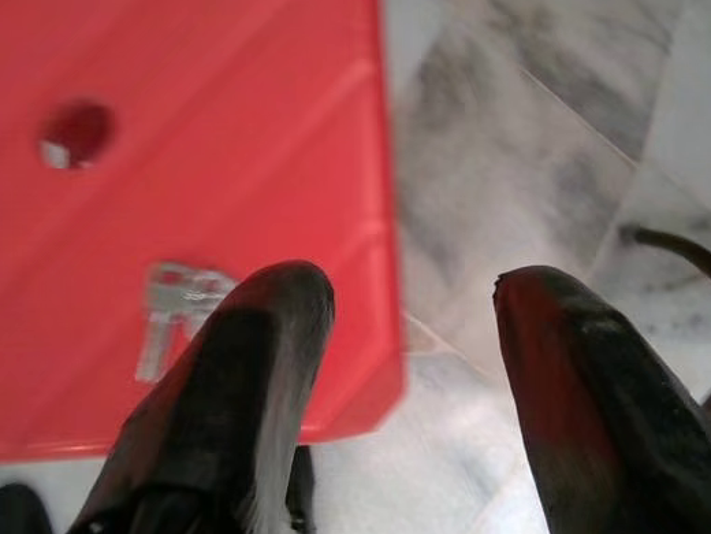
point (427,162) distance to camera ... 698 mm
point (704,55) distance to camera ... 745 mm
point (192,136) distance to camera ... 246 mm
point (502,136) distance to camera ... 699 mm
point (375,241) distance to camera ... 242 mm
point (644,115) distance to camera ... 713 mm
